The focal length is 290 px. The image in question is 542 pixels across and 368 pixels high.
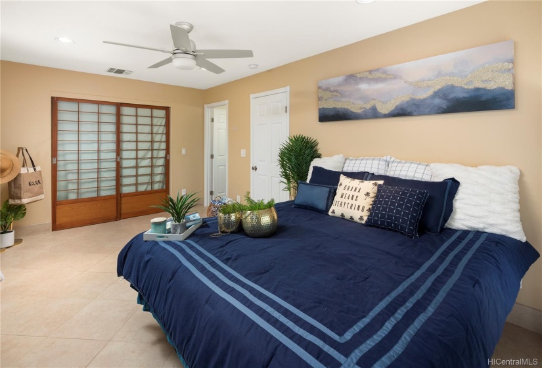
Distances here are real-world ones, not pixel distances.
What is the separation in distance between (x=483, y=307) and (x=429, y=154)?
1.79m

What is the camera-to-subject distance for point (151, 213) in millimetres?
5512

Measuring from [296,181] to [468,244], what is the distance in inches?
84.4

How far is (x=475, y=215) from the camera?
203 cm

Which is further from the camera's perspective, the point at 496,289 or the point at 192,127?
the point at 192,127

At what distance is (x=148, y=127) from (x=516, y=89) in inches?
210

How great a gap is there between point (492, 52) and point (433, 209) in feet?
4.51

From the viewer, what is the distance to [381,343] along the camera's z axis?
906 mm

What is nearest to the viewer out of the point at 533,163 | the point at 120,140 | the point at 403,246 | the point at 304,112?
the point at 403,246

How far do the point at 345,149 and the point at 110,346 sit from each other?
288 cm

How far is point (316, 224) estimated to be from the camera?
2.24 m

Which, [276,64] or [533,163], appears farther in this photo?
[276,64]

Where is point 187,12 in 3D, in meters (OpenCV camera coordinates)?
(-0.74, -1.52, 2.53)

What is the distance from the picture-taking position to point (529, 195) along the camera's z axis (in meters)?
2.18

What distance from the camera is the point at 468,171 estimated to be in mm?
2174

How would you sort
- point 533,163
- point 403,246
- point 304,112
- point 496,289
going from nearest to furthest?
point 496,289, point 403,246, point 533,163, point 304,112

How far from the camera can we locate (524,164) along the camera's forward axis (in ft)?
7.16

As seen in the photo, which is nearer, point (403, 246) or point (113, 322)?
point (403, 246)

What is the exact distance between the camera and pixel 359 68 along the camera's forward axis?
3197 mm

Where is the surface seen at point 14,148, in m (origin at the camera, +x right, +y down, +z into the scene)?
(-3.66, -0.51, 4.09)

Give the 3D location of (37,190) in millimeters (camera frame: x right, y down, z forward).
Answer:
(-3259, 87, 4000)

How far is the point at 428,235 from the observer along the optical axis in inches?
77.5

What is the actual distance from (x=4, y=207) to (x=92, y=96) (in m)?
2.08
